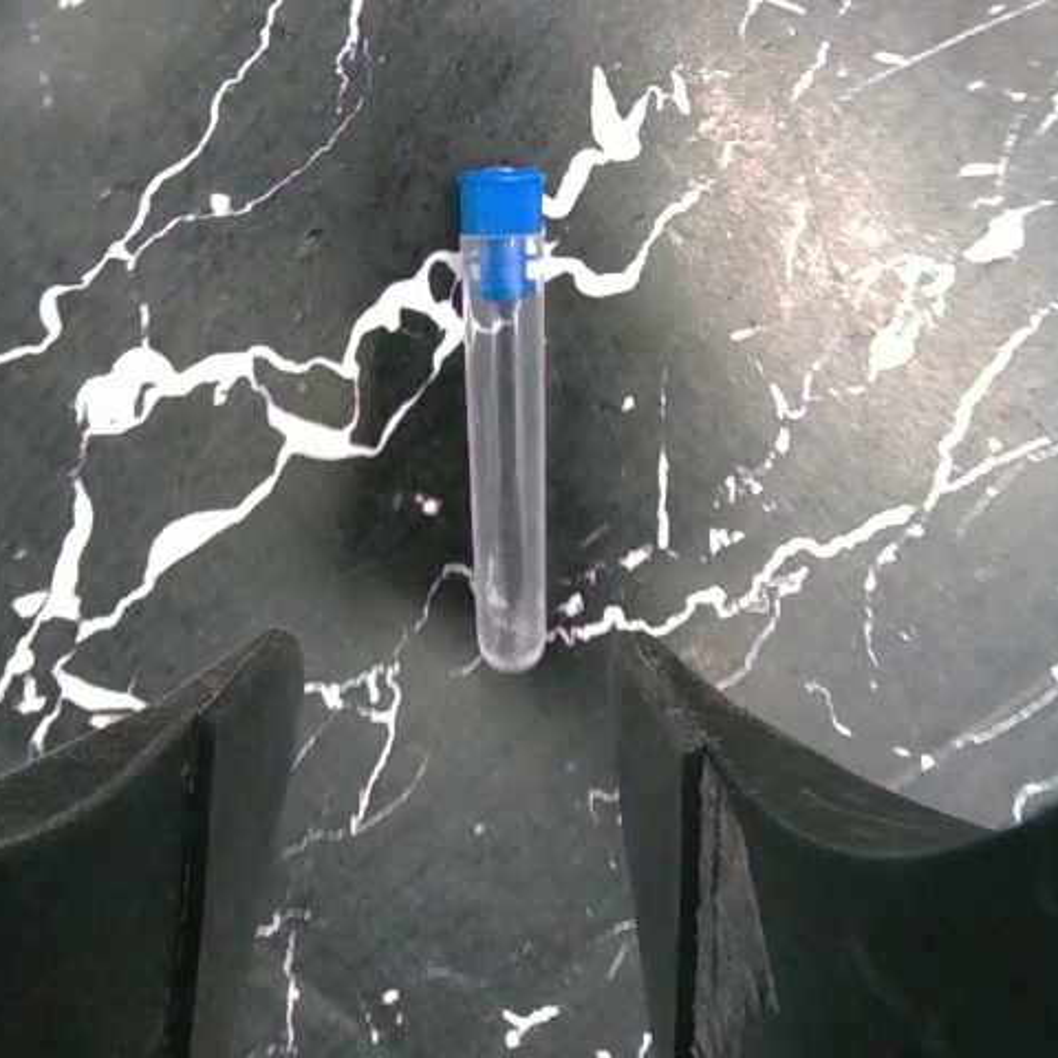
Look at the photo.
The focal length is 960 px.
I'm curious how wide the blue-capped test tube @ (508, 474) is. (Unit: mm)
13 mm

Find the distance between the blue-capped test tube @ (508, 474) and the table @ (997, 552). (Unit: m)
0.086 m

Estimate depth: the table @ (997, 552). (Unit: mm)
165 mm

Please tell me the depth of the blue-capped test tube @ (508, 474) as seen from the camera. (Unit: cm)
16.9 cm

